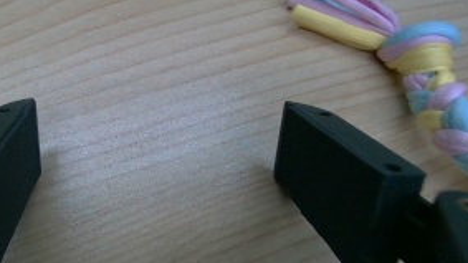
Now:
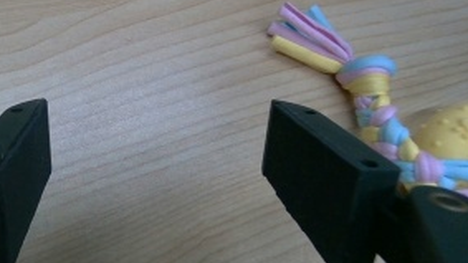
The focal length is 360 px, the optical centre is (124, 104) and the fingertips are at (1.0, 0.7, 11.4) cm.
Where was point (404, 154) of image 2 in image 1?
out of view
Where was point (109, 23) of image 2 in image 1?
[98, 0]
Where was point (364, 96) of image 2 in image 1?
[418, 74]
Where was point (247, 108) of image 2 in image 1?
[262, 92]
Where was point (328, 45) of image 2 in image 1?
[365, 14]
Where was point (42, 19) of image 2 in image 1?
out of view
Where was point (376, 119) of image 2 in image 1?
[437, 100]
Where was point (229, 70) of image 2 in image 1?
[240, 48]
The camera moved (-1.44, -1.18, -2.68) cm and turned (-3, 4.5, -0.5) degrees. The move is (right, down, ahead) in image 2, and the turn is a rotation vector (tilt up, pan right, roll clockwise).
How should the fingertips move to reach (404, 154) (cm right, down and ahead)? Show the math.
Match in image 1: out of view, so can't triangulate
Estimated depth: about 12.5 cm
Right of the camera = (x - centre x) * depth / focal length = (404 - 124) * 12.5 / 360 = 9.7 cm
Down from the camera = (y - centre y) * depth / focal length = (154 - 104) * 12.5 / 360 = 1.7 cm
From the fingertips = (right, down, depth) - fingertips = (9.7, 1.7, 12.5) - (1.0, 0.7, 11.4) = (8.7, 1.0, 1.1) cm
Would the fingertips close on that exact spot? no
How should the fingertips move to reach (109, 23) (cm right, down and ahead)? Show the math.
Match in image 1: (98, 0)
Lens distortion: small
Without the rotation = (98, 0) rotated by (3, -4.5, 0.5) degrees = (70, -22)
Shift in y = -22 - 23 = -45 px
Pixels from centre = -22 - 104 = -126 px
Depth = (focal length * move down - pixels from centre * move ahead) / shift = (360 * (-1.18) - (-126) * (-2.68)) / (-45) = (-424.8 - 337.68) / (-45) = -762.48 / (-45) = 16.9 cm
Right of the camera = (x - centre x) * depth / focal length = (109 - 124) * 16.9 / 360 = -0.7 cm
Down from the camera = (y - centre y) * depth / focal length = (23 - 104) * 16.9 / 360 = -3.8 cm
From the fingertips = (right, down, depth) - fingertips = (-0.7, -3.8, 16.9) - (1.0, 0.7, 11.4) = (-1.7, -4.5, 5.5) cm
Would the fingertips close on that exact spot? no
